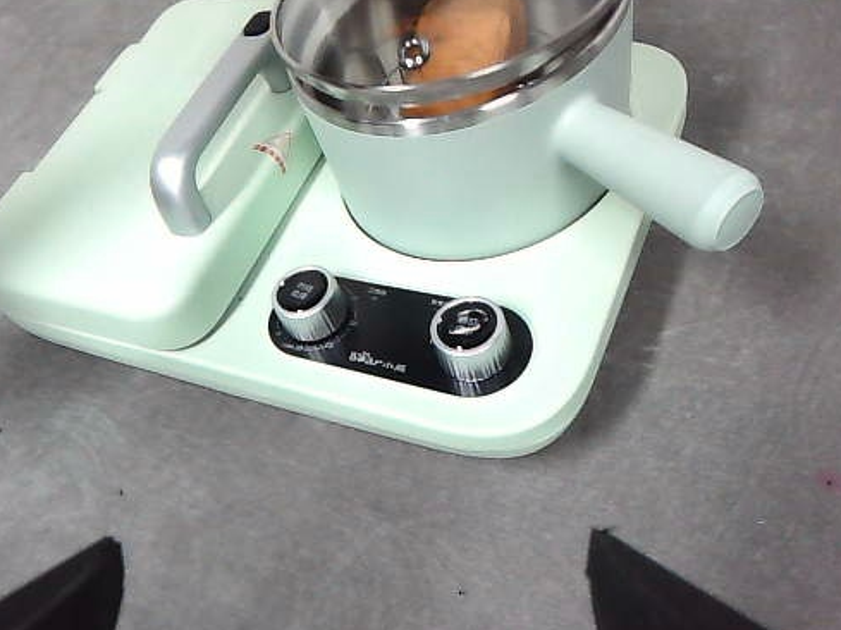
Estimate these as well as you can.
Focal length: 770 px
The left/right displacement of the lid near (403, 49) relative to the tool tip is 2.2 centimetres right.
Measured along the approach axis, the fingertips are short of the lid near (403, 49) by 27.9 centimetres.
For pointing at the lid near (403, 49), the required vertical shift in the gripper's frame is up.
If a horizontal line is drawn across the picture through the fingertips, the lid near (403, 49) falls above it.
